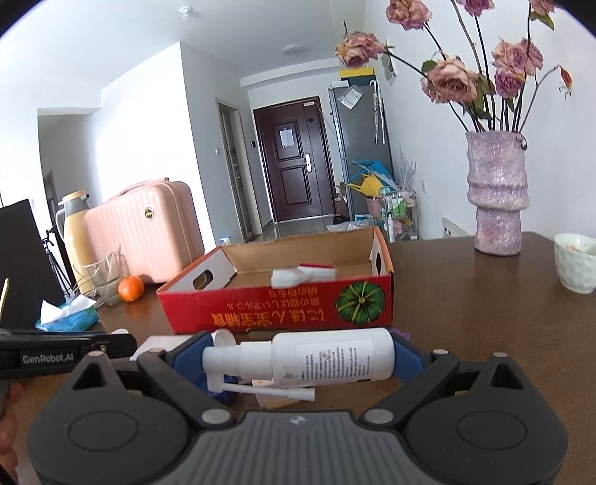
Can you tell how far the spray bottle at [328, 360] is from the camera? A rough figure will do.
12 centimeters
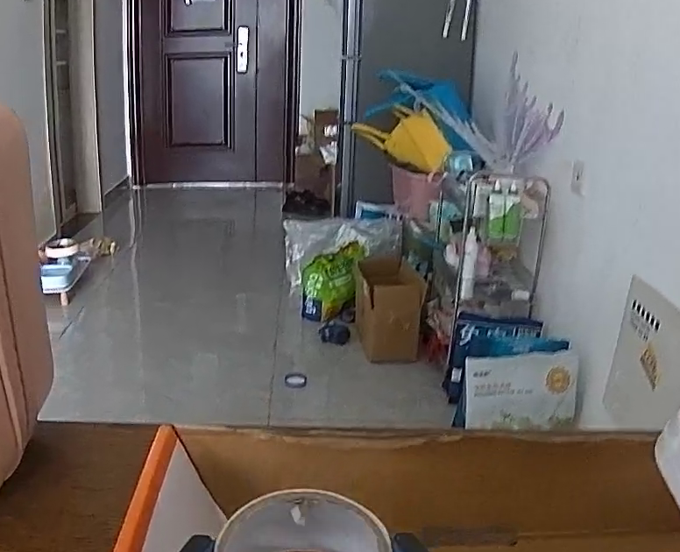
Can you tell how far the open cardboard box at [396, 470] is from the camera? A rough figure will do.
32 centimeters
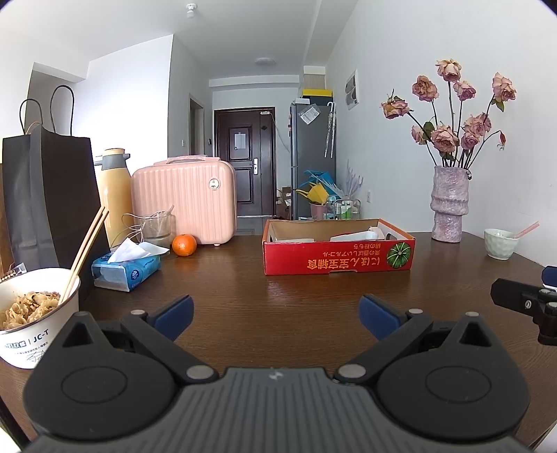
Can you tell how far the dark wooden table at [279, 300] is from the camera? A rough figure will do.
43 centimeters
